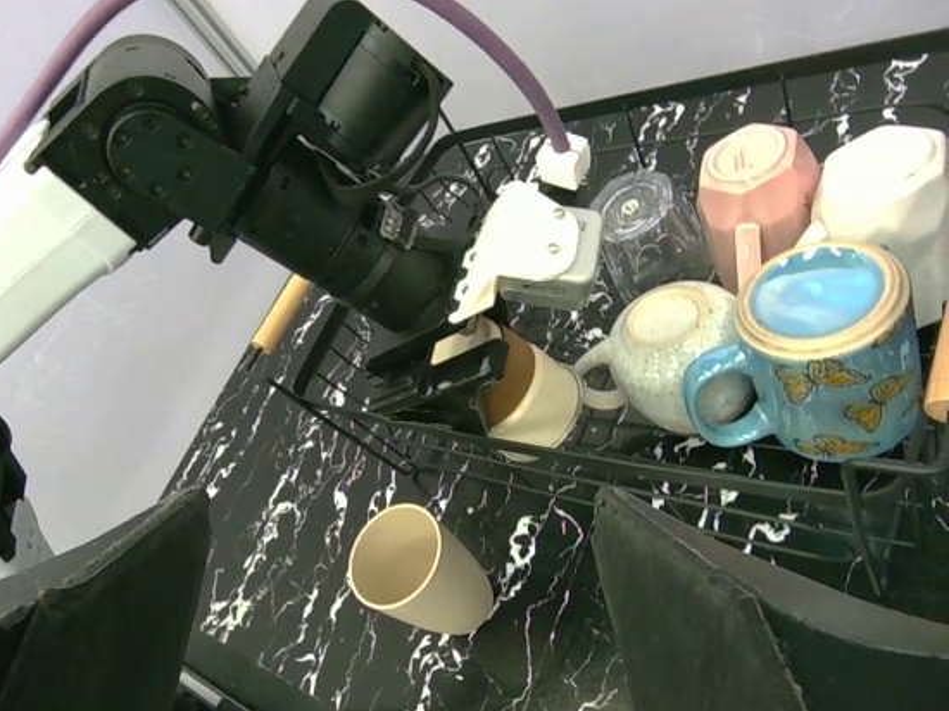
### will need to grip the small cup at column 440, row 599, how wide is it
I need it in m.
Somewhere near 0.070 m.

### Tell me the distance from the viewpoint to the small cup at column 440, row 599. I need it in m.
The small cup at column 440, row 599 sits about 0.468 m away.

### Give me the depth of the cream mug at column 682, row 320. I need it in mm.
The camera is 439 mm from the cream mug at column 682, row 320.

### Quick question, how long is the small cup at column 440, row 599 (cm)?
It comes to about 11.8 cm.

